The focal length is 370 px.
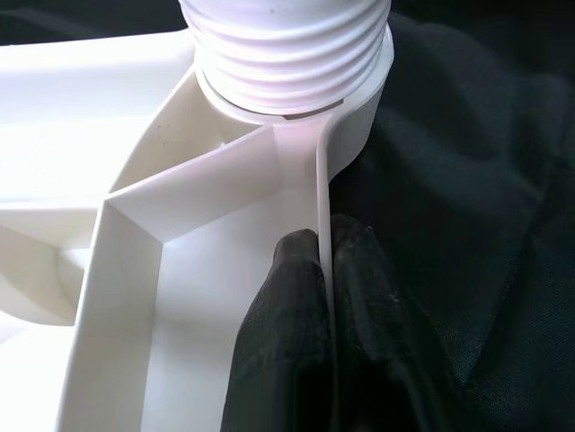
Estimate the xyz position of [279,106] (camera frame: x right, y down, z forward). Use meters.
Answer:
(-0.003, -0.031, 0.103)

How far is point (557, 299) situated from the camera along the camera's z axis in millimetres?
129

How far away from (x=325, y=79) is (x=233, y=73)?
0.97 inches

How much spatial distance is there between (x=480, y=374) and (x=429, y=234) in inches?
2.00

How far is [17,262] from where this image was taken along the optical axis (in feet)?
0.464

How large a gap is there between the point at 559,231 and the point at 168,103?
0.507ft

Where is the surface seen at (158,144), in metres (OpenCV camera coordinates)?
(-0.049, -0.026, 0.136)

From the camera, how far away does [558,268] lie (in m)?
0.134

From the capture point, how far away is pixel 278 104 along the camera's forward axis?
0.338 ft

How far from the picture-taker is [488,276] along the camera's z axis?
13.3 cm

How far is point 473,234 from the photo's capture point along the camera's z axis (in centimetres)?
14.1

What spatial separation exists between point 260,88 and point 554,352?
12.8 centimetres

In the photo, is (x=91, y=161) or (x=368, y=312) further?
(x=91, y=161)

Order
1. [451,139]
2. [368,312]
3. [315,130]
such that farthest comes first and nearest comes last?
[451,139]
[315,130]
[368,312]

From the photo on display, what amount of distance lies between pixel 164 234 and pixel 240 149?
5.2 cm

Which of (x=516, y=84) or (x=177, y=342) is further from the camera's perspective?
(x=516, y=84)

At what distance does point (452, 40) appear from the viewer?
7.05 inches

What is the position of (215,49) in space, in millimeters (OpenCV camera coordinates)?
(-19, -41, 92)

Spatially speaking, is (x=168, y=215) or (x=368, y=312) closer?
(x=368, y=312)

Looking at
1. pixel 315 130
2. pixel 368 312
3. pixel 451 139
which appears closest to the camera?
pixel 368 312

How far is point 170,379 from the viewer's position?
12.3cm

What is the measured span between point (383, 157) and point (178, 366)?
11.4 centimetres

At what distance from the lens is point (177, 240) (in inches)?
5.68
